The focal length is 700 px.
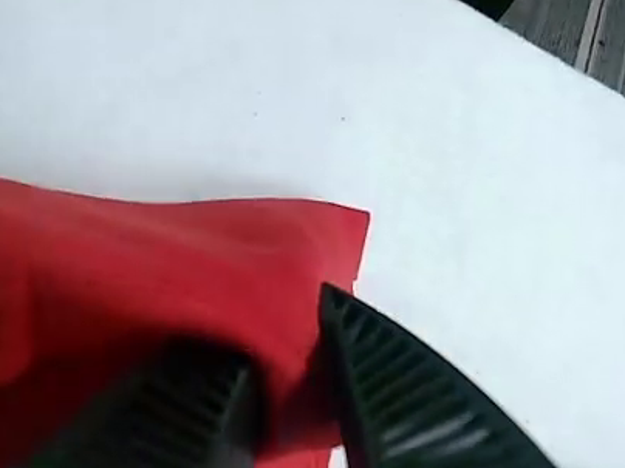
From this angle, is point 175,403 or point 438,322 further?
point 438,322

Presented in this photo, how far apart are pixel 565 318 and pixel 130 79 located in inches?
5.65

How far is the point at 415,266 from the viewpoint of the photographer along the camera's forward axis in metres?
0.198

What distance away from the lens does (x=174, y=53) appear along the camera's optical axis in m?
0.202

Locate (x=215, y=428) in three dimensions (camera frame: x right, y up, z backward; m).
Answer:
(-0.013, -0.027, -0.098)

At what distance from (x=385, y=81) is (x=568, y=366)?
0.103 meters

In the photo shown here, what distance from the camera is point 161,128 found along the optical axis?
0.191m

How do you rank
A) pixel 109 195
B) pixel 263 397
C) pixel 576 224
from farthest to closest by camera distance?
pixel 576 224 → pixel 109 195 → pixel 263 397

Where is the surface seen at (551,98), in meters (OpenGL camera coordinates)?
(0.084, 0.048, -0.241)

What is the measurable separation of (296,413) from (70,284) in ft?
0.153

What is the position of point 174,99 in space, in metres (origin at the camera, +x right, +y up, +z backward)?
(-0.039, 0.038, -0.196)

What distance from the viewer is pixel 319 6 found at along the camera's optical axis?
0.742 feet

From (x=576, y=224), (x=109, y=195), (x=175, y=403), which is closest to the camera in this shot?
(x=175, y=403)

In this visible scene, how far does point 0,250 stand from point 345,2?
0.478ft

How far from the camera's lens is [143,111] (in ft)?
0.629

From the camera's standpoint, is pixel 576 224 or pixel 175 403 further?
pixel 576 224

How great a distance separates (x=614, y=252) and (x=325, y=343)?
134 millimetres

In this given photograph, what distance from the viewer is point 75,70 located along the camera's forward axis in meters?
0.191

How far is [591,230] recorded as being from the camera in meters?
0.223

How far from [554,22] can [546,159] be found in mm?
1172

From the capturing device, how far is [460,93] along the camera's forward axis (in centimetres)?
23.0

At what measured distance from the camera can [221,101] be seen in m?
0.201
